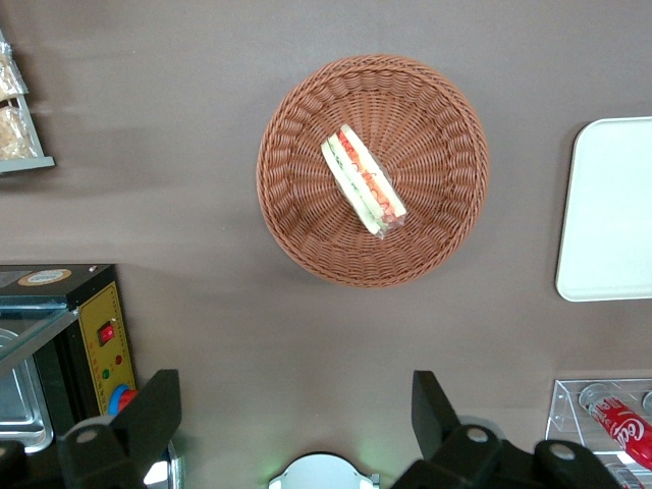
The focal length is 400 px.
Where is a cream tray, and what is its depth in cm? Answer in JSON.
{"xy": [612, 204], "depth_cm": 56.2}
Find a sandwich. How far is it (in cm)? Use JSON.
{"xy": [364, 183], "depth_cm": 45.8}
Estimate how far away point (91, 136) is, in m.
0.537
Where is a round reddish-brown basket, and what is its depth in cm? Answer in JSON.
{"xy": [295, 132], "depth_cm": 51.5}
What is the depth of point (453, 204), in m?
0.532
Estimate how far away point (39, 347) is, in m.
0.427
